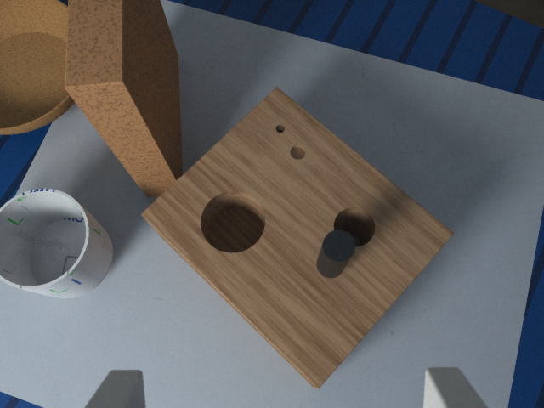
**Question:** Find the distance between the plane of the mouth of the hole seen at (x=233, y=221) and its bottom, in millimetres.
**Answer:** ~43 mm.

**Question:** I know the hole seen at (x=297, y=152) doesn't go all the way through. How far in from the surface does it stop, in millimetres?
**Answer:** ~4 mm.

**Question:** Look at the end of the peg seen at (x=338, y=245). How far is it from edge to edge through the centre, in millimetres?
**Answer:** ~20 mm.

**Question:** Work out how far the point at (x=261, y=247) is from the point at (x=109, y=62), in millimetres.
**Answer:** ~164 mm.

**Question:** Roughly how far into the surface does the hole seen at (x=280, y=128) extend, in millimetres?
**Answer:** ~9 mm.

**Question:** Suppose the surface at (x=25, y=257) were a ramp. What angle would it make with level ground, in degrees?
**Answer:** ~85°.

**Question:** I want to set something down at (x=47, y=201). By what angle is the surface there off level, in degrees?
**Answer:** ~88°.

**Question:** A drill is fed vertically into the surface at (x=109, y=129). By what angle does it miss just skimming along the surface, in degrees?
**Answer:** ~0°.

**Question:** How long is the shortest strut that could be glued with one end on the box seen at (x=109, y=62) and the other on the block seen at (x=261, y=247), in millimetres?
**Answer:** ~13 mm.

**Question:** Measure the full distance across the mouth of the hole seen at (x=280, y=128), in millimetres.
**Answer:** ~7 mm.

